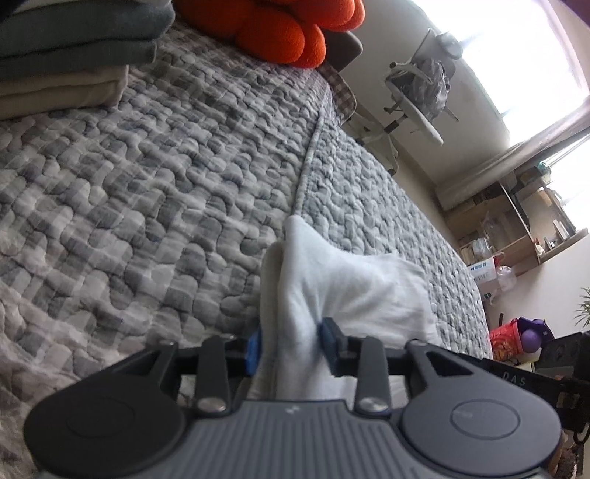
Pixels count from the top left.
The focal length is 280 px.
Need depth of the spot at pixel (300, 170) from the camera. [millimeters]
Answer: 294 millimeters
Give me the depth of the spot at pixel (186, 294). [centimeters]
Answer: 16.0 centimeters
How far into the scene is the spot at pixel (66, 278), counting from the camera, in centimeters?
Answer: 11.5 centimeters
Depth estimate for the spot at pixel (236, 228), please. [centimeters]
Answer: 20.5 centimeters
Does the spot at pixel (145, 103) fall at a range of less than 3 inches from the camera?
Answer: nope
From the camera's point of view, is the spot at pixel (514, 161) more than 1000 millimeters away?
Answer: yep
